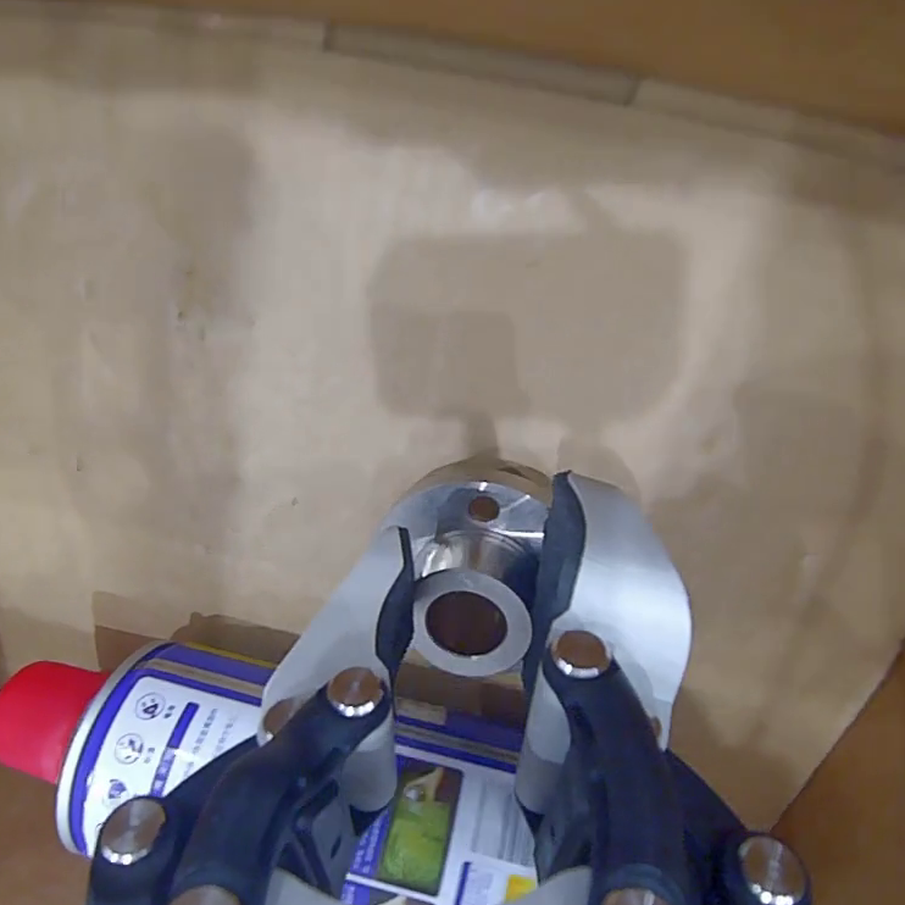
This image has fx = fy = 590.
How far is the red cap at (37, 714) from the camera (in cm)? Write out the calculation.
Physical size ≈ 3.1 cm
Endpoints: (11, 768), (62, 663)
Apparent size = √((62 − 11)² + (768 − 663)²) = 117 px
Distance = focal length × physical size / apparent size = 590 × 3.1 / 117 = 15.6 cm
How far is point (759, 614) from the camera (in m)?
0.155
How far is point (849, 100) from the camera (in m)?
0.093
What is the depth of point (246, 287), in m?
0.140
